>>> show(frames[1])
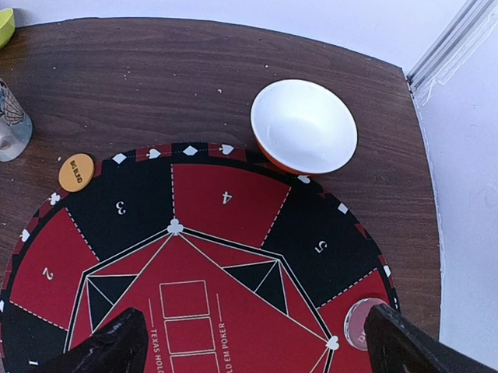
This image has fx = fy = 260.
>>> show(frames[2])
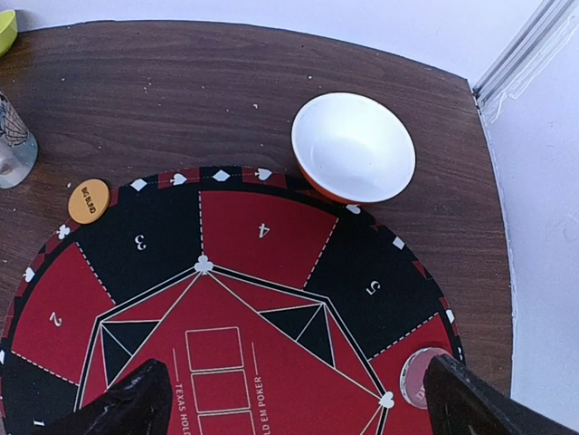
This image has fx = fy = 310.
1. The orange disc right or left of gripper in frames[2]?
left
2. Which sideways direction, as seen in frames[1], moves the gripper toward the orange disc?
left
